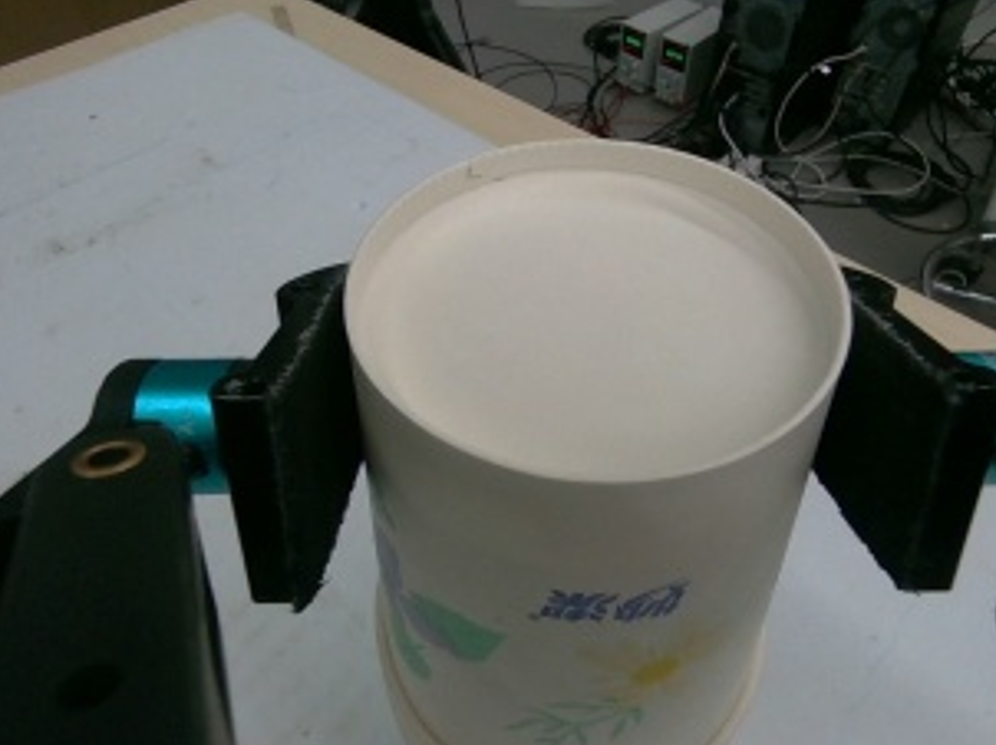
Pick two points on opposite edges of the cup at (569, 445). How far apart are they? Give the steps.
Real span ≈ 5.1 cm
Opposite edges: (367, 445), (812, 445)
Span in the image = 812 − 367 = 445 px
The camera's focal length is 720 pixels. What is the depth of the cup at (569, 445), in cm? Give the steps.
Distance from the camera = focal length × real span ÷ span in the image = 720 × 5.1 ÷ 445 = 8.3 cm
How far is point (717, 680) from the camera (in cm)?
10.1
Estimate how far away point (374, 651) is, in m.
0.240
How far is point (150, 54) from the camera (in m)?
0.517
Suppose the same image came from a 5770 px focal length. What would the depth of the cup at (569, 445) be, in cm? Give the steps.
Distance from the camera = focal length × real span ÷ span in the image = 5770 × 5.1 ÷ 445 = 66.1 cm
